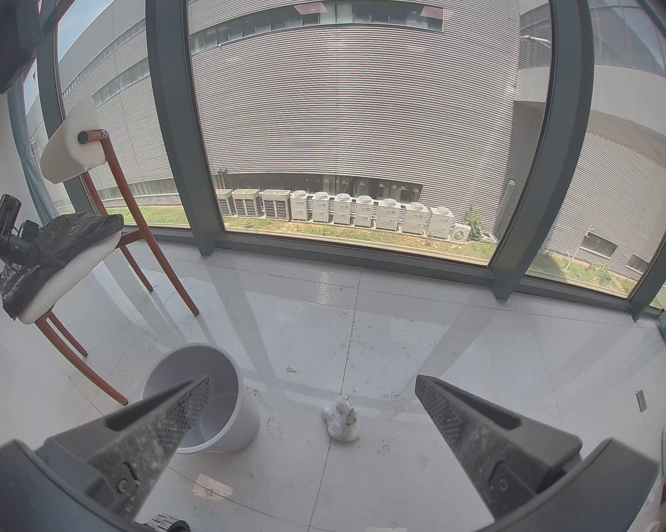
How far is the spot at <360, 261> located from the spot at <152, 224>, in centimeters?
132.0 cm
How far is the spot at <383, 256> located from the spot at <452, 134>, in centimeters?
54.6 cm
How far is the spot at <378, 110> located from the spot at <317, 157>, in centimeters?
28.0 cm
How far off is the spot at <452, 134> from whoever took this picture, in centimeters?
63.4 cm
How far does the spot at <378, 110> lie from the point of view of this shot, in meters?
0.641 m
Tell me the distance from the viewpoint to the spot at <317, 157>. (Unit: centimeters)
77.7 cm
